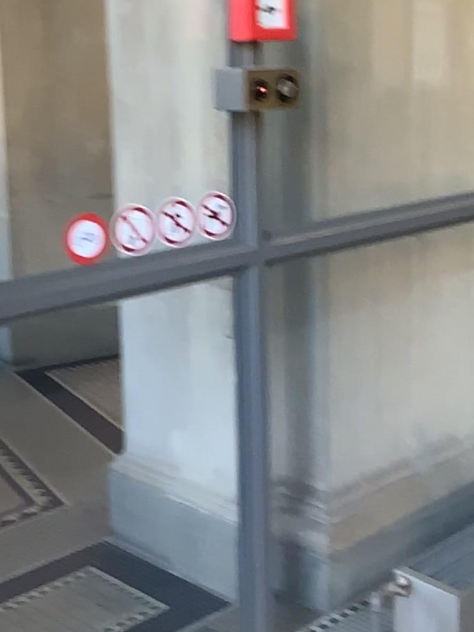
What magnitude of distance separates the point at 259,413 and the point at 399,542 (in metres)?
1.09

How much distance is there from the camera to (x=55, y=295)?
2140 mm

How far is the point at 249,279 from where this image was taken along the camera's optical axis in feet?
8.14

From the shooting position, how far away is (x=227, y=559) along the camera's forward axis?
3.33m

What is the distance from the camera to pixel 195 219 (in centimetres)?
237

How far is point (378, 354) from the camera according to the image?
137 inches

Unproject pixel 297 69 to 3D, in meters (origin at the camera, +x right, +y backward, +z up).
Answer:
(0.16, -3.03, 0.66)

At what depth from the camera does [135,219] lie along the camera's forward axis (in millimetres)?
2363

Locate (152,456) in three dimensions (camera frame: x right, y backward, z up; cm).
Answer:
(-26, -366, -43)

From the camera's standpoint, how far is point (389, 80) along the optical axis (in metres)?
3.31

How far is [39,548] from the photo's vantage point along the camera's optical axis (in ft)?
12.4

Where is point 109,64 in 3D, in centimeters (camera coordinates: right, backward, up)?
(-38, -333, 74)

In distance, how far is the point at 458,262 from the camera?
3688 mm
